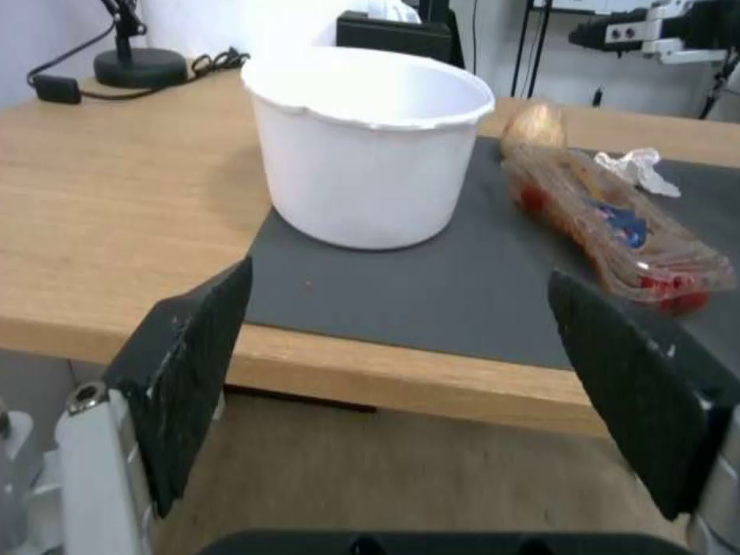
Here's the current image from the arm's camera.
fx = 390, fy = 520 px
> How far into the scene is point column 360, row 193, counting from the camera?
Approx. 30.1 centimetres
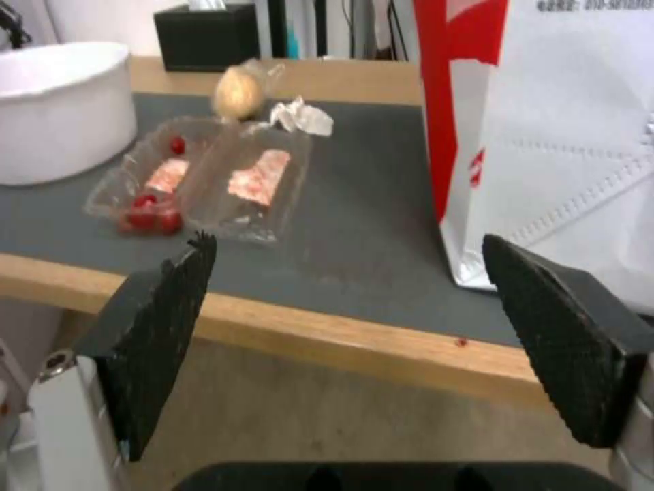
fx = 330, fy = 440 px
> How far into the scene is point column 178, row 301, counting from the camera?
Approx. 9.9 centimetres
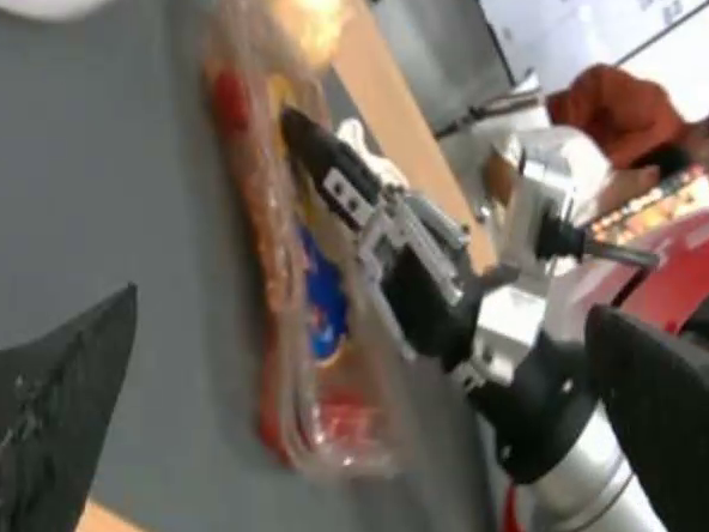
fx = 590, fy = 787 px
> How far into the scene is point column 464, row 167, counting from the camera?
Approx. 228.6 centimetres
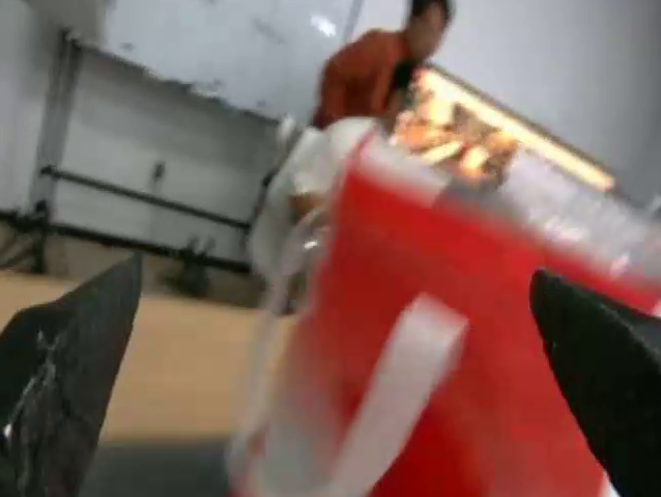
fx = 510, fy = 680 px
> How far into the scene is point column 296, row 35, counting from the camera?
Approx. 311.8 centimetres
